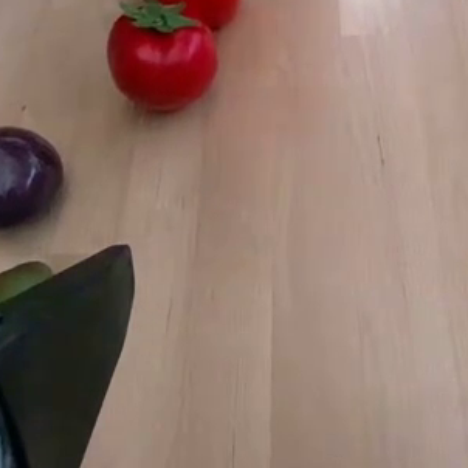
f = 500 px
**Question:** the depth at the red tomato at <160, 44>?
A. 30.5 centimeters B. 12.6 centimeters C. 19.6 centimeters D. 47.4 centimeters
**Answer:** A.

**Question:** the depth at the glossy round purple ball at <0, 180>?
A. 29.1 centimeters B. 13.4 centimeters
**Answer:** A.

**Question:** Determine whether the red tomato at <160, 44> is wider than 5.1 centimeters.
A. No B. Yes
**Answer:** B.

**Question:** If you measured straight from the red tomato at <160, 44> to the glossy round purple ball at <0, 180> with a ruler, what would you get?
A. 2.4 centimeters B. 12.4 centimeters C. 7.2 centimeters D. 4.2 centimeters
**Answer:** B.

